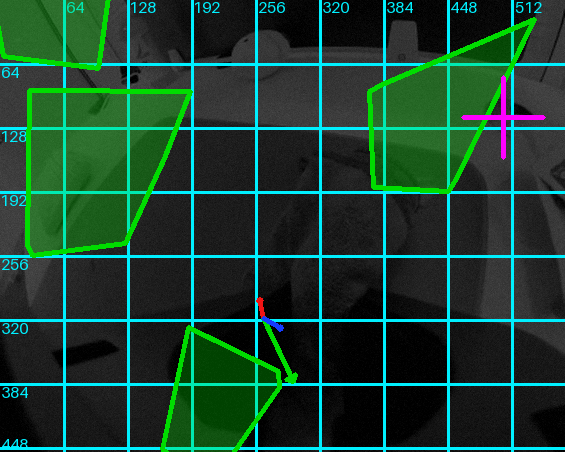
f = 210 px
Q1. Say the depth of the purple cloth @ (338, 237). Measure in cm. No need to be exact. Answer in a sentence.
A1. Relative to the camera, the purple cloth @ (338, 237) sits at a depth of 9 cm.

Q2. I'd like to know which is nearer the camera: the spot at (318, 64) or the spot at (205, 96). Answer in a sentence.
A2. Checking the spot at (318, 64) against the spot at (205, 96), the one with less depth is the spot at (318, 64).

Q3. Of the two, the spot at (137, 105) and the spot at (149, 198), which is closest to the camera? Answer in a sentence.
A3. Of the spot at (137, 105) and the spot at (149, 198), nearest the camera position is the spot at (149, 198).

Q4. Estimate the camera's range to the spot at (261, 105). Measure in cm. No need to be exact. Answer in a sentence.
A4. Relative to the camera, the spot at (261, 105) sits at a depth of 24 cm.

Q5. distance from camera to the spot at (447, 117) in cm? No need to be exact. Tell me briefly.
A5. The depth of the spot at (447, 117) is 15 cm.

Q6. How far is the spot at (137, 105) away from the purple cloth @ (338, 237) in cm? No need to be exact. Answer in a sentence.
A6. As the crow flies, the spot at (137, 105) to the purple cloth @ (338, 237) is 57 cm.

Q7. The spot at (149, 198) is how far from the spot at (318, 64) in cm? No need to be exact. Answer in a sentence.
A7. The actual distance between the spot at (318, 64) and the spot at (149, 198) is close to 29 cm.

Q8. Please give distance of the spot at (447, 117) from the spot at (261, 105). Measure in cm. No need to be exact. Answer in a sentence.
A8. The distance of the spot at (447, 117) from the spot at (261, 105) is about 21 cm.

